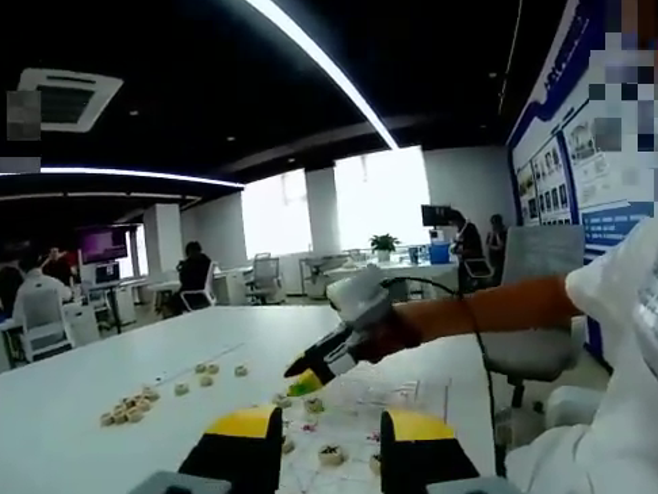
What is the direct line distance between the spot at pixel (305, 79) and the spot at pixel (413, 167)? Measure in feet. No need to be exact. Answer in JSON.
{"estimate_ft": 9}
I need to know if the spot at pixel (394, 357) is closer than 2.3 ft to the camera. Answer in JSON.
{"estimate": true}
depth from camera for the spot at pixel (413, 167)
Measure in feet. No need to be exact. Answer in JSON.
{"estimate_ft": 16}
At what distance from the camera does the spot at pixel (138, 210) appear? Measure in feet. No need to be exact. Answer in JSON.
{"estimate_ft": 19}
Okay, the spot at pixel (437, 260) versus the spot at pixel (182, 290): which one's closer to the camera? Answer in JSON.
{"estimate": "spot at pixel (437, 260)"}
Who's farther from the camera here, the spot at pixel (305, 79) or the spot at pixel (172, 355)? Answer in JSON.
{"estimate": "spot at pixel (305, 79)"}
